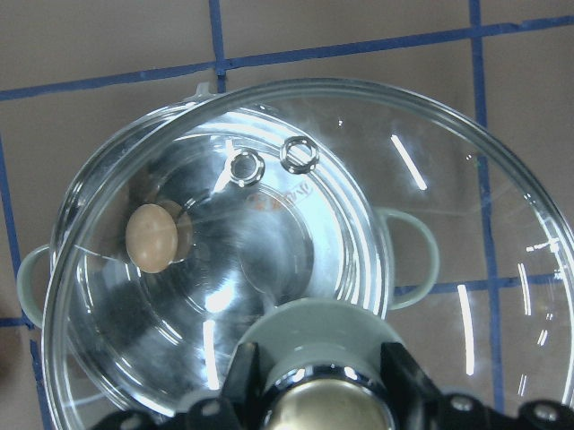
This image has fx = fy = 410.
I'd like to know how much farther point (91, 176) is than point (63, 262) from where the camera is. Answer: 9.3 centimetres
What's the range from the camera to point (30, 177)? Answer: 42.9 centimetres
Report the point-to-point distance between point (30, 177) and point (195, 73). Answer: 20.4 centimetres
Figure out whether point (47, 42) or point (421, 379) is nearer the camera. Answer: point (421, 379)
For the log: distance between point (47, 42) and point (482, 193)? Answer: 45.3 centimetres
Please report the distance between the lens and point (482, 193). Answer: 39.5 centimetres
